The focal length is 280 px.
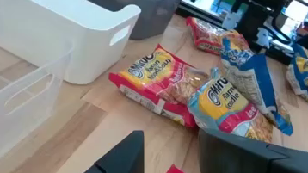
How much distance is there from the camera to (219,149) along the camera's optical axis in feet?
0.279

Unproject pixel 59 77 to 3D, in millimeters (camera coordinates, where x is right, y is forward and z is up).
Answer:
(-88, 256, 9)

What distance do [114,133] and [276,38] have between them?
626 millimetres

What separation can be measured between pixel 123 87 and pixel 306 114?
1.158 feet

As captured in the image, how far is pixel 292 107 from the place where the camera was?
0.509 m

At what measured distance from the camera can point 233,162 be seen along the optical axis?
0.248ft

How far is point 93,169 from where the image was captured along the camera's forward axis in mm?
70

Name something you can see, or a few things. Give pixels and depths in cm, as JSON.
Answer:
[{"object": "table", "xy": [73, 130], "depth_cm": 27.9}]

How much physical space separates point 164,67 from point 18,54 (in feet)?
0.624

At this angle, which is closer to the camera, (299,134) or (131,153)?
(131,153)

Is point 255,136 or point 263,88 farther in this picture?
point 263,88

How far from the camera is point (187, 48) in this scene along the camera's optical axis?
1.849 feet

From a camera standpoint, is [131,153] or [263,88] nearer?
[131,153]

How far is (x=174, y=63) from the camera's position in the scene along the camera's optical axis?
16.10 inches

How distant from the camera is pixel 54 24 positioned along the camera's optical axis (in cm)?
29.9

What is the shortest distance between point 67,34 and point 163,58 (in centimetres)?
15.6

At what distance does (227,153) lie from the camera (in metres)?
0.080

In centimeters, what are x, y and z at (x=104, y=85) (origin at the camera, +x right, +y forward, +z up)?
(-6.5, 36.1, 0.1)
